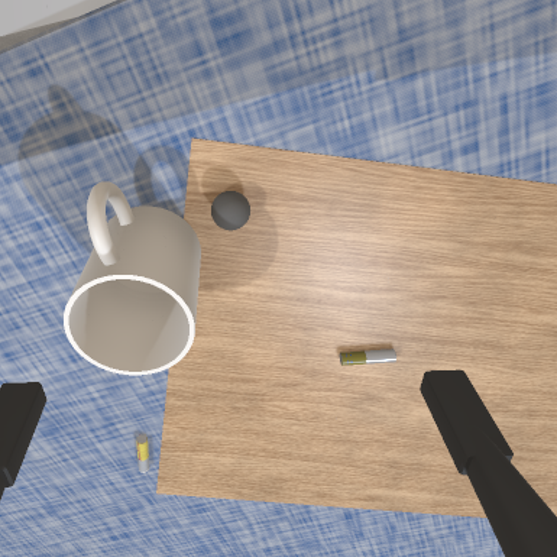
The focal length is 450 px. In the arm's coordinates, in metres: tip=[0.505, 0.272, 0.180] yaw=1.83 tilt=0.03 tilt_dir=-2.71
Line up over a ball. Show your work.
Ball: at (230, 210)
Where the gripper would land: (226, 143)
Offset right in the picture: about 0.001 m
Offset up in the picture: about -0.035 m
Picture right, in the arm's axes = (cos(yaw), sin(yaw)) = (cos(1.83), sin(1.83)) = (-0.256, 0.967)
Picture up, in the arm's axes = (-sin(yaw), cos(yaw)) = (-0.967, -0.256)
Move = offset right * picture right + offset up * picture up = 0.001 * (-0.256, 0.967) + (-0.035) * (-0.967, -0.256) = (0.034, 0.010) m
Goal = tip + move = (0.505, 0.272) + (0.034, 0.010) = (0.539, 0.282) m
Length of the move = sqrt(0.034^2 + 0.010^2) = 0.035 m
Already lined up (within 0.02 m)? 0.035 >= 0.02, so no
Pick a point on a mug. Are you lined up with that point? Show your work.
Mug: at (130, 308)
Where the gripper would land: (226, 143)
Offset right in the picture: about -0.071 m
Offset up in the picture: about -0.112 m
Picture right, in the arm's axes = (cos(yaw), sin(yaw)) = (cos(1.83), sin(1.83)) = (-0.256, 0.967)
Picture up, in the arm's axes = (-sin(yaw), cos(yaw)) = (-0.967, -0.256)
Move = offset right * picture right + offset up * picture up = -0.071 * (-0.256, 0.967) + (-0.112) * (-0.967, -0.256) = (0.126, -0.040) m
Goal = tip + move = (0.505, 0.272) + (0.126, -0.040) = (0.631, 0.232) m
Length of the move = sqrt(0.126^2 + (-0.040)^2) = 0.132 m
Lined up (within 0.02 m)? 0.132 >= 0.02, so no
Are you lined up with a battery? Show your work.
Battery: at (368, 356)
Where the gripper would land: (226, 143)
Offset right in the picture: about 0.110 m
Offset up in the picture: about -0.180 m
Picture right, in the arm's axes = (cos(yaw), sin(yaw)) = (cos(1.83), sin(1.83)) = (-0.256, 0.967)
Picture up, in the arm's axes = (-sin(yaw), cos(yaw)) = (-0.967, -0.256)
Move = offset right * picture right + offset up * picture up = 0.110 * (-0.256, 0.967) + (-0.180) * (-0.967, -0.256) = (0.146, 0.152) m
Goal = tip + move = (0.505, 0.272) + (0.146, 0.152) = (0.651, 0.424) m
Length of the move = sqrt(0.146^2 + 0.152^2) = 0.211 m
Lined up (within 0.02 m)? 0.211 >= 0.02, so no
